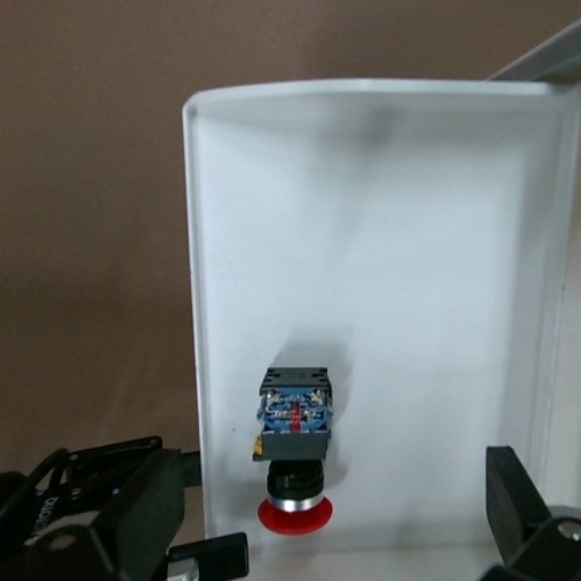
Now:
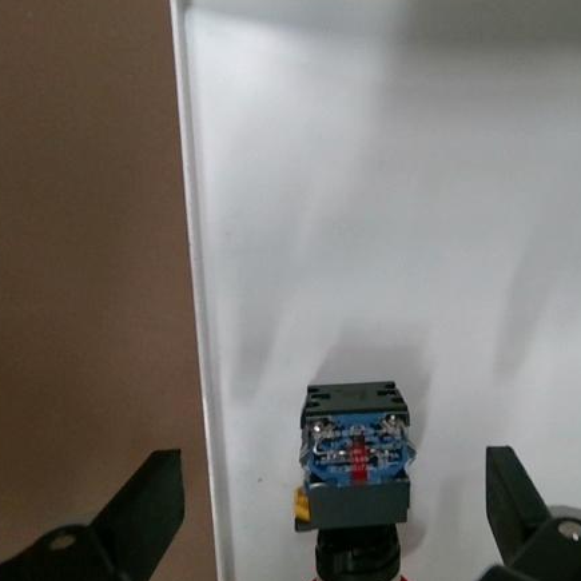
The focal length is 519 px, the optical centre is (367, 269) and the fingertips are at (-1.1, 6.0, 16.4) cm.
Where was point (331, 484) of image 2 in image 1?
[277, 431]
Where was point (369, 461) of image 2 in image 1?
[301, 418]
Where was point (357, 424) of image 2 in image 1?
[294, 394]
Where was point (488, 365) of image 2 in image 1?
[393, 357]
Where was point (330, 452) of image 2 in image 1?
[277, 411]
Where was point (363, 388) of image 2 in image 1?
[304, 371]
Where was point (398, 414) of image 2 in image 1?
[323, 389]
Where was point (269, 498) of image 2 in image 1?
[239, 441]
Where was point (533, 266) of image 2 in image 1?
[429, 291]
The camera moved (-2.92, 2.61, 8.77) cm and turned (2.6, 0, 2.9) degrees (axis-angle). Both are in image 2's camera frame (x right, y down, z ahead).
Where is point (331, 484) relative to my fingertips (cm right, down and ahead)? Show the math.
Same point in image 1: (277, 431)
Lens distortion: small
Without the rotation = (277, 431) rotated by (-2.6, 0, -2.9) degrees = (285, 462)
Parallax in x = 285 - 331 = -46 px
Pixels from centre = 285 - 367 = -82 px
Depth = (focal length × move right - pixels from centre × move ahead) / parallax = (519 × (-2.92) - (-82) × 8.77) / (-46) = (-1515.48 - (-719.14)) / (-46) = -796.34 / (-46) = 17.3 cm
Right of the camera = (x - centre x) × depth / focal length = (331 - 367) × 17.3 / 519 = -1.2 cm
Down from the camera = (y - centre y) × depth / focal length = (484 - 269) × 17.3 / 519 = 7.2 cm
From the fingertips = (right, down, depth) - fingertips = (-1.2, 7.2, 17.3) - (-1.1, 6.0, 16.4) = (-0.1, 1.2, 0.9) cm
Between the fingers? maybe
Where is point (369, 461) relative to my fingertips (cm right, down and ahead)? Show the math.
Same point in image 1: (301, 418)
Lens distortion: small
Without the rotation = (301, 418) rotated by (-2.6, 0, -2.9) degrees = (308, 447)
Parallax in x = 308 - 369 = -61 px
Pixels from centre = 308 - 367 = -59 px
Depth = (focal length × move right - pixels from centre × move ahead) / parallax = (519 × (-2.92) - (-59) × 8.77) / (-61) = (-1515.48 - (-517.43)) / (-61) = -998.05 / (-61) = 16.4 cm
Right of the camera = (x - centre x) × depth / focal length = (369 - 367) × 16.4 / 519 = 0.1 cm
Down from the camera = (y - centre y) × depth / focal length = (461 - 269) × 16.4 / 519 = 6.1 cm
From the fingertips = (right, down, depth) - fingertips = (0.1, 6.1, 16.4) - (-1.1, 6.0, 16.4) = (1.2, 0.1, 0.0) cm
Between the fingers? yes
